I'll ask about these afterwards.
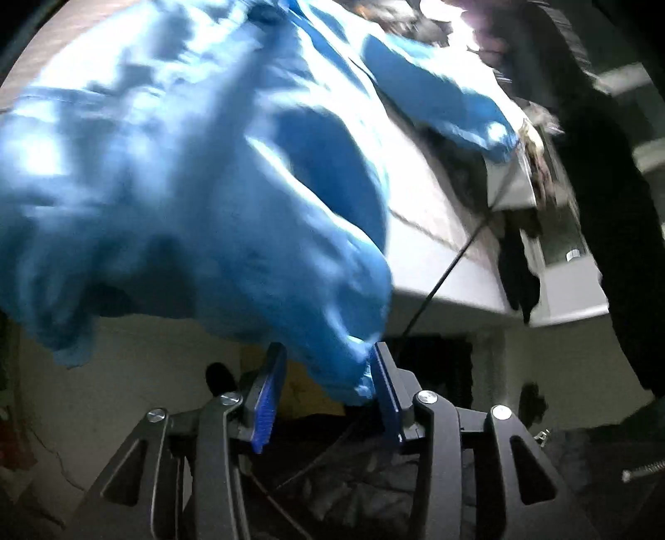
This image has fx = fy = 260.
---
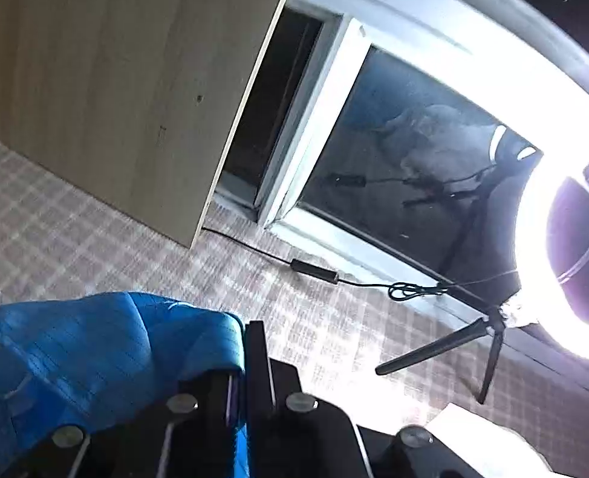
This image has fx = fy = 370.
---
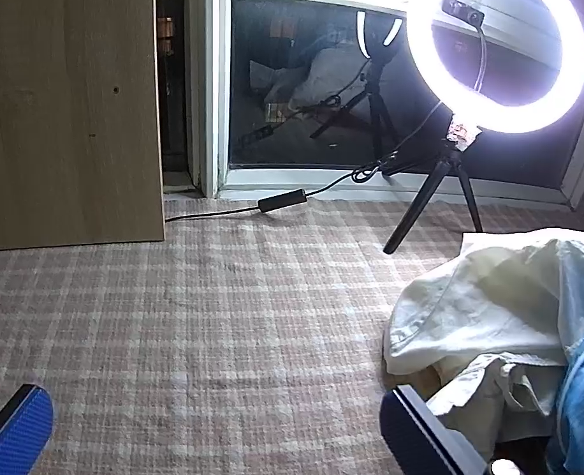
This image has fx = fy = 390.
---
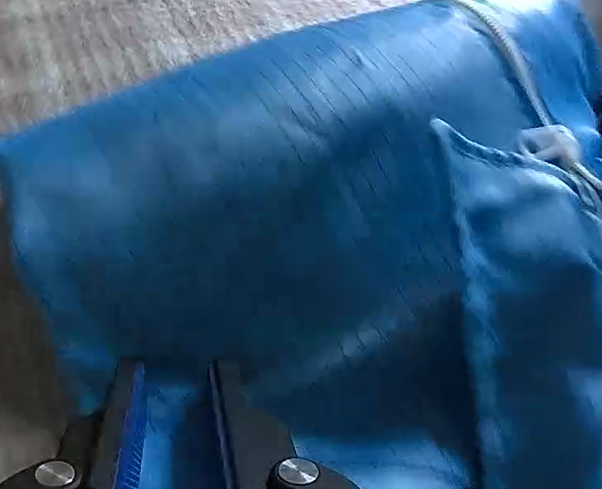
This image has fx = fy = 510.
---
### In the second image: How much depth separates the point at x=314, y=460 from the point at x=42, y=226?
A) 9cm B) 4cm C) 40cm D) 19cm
C

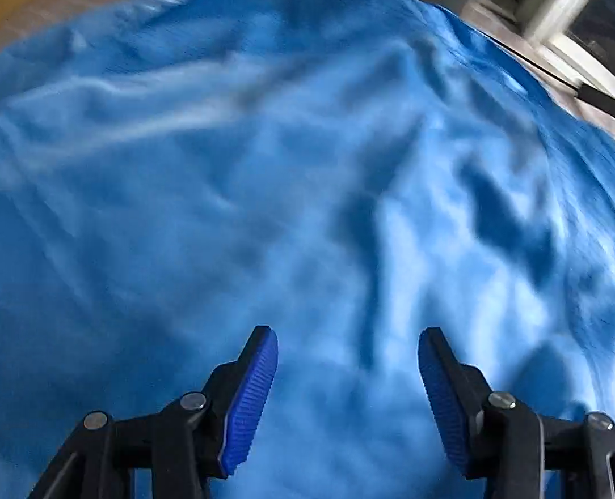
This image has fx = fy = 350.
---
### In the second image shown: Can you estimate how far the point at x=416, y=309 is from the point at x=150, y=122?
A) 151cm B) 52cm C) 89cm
B

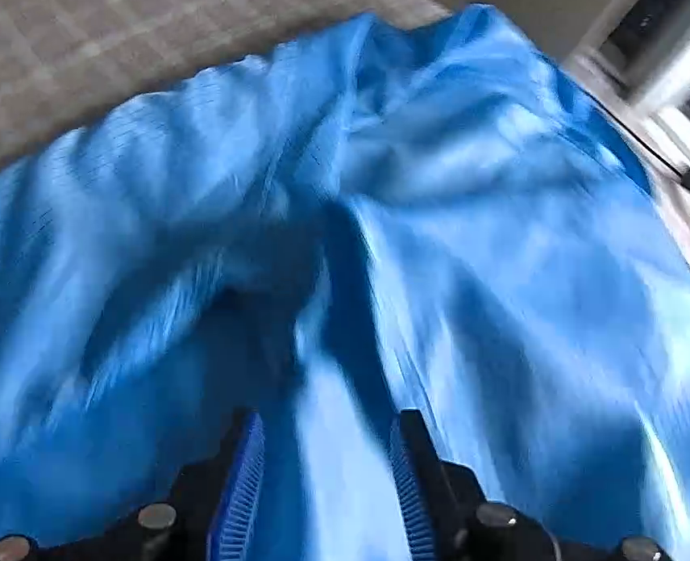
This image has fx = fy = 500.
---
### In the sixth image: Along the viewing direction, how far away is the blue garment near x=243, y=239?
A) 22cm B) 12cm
A

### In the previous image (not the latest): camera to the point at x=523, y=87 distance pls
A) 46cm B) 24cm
B

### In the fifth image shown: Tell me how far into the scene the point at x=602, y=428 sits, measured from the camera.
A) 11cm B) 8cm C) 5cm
C

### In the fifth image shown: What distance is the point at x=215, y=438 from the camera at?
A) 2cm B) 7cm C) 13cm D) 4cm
B

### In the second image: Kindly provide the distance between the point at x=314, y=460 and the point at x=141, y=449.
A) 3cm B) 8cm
A

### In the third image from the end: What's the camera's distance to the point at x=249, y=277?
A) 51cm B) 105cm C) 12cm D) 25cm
C

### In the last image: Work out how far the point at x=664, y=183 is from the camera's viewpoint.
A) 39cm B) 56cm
A

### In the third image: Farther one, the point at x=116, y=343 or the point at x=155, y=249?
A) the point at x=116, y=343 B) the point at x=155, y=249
B

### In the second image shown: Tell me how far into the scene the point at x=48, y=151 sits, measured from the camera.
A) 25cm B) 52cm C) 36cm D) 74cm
B

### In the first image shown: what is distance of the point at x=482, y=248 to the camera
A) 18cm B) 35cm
B

